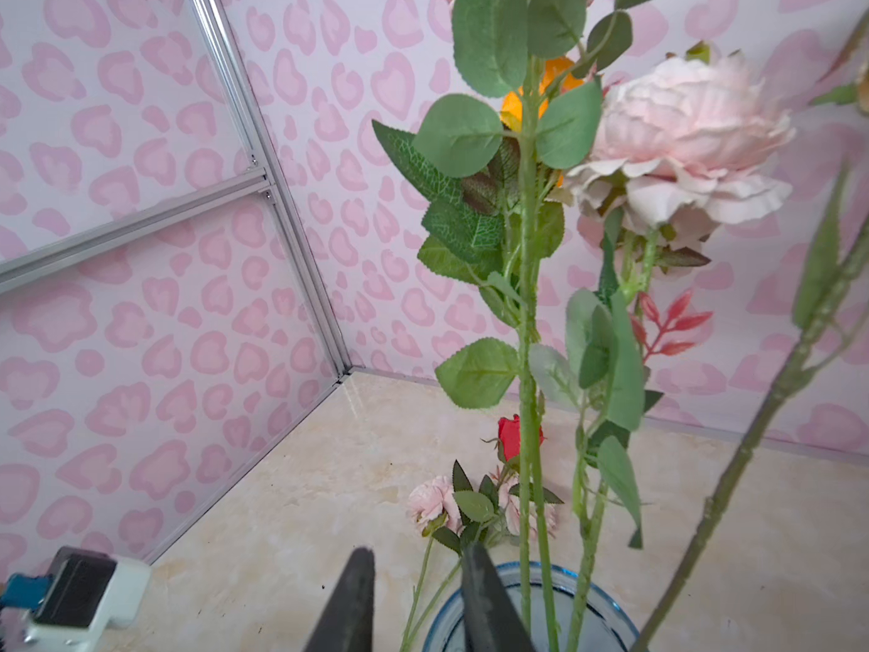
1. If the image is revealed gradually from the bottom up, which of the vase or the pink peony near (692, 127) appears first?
the vase
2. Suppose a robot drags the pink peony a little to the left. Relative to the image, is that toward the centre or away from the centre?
toward the centre
